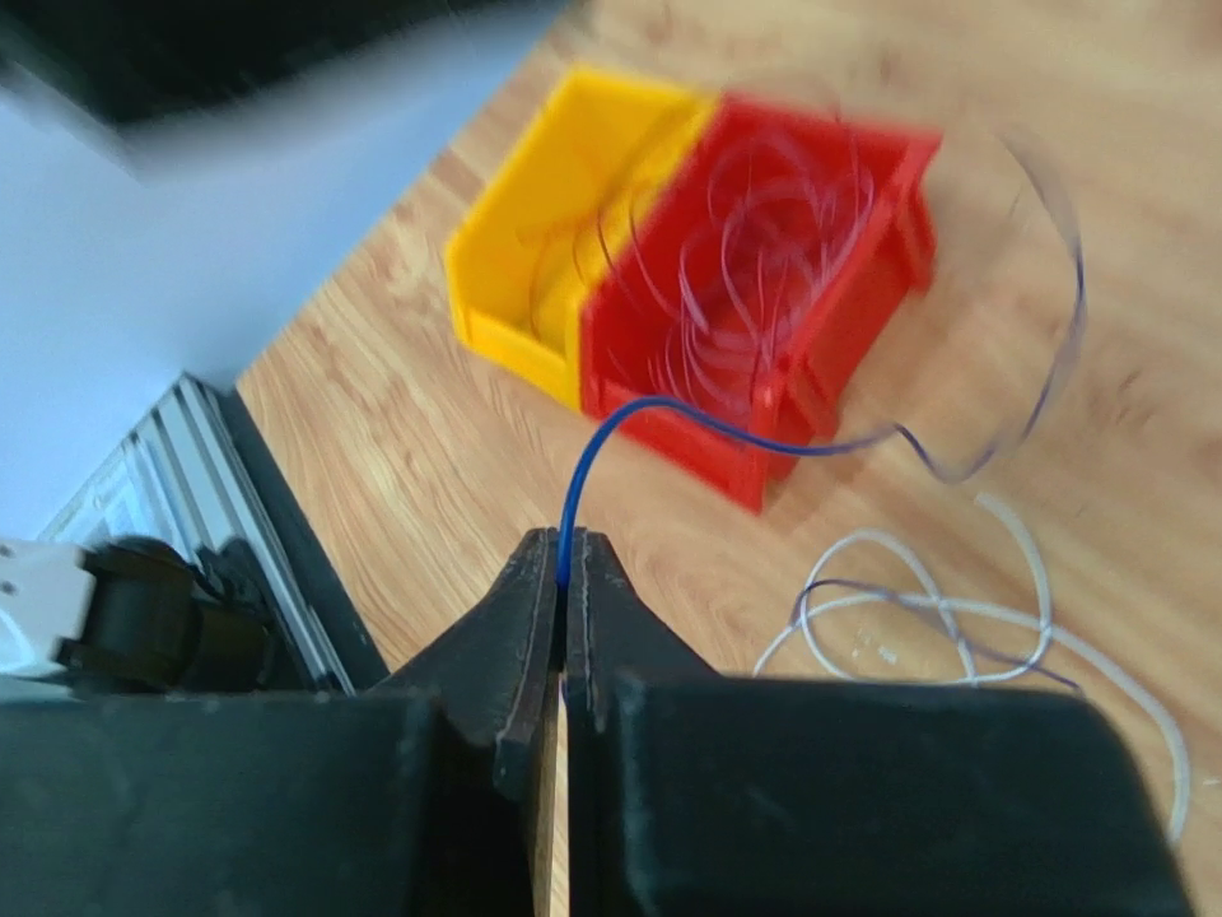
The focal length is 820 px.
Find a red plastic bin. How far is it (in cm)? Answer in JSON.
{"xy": [738, 310], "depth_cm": 46.3}
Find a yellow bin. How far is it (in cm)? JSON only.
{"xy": [535, 246], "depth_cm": 53.0}
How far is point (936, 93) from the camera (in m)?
0.456
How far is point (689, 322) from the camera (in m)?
0.460
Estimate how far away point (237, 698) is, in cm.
3.4
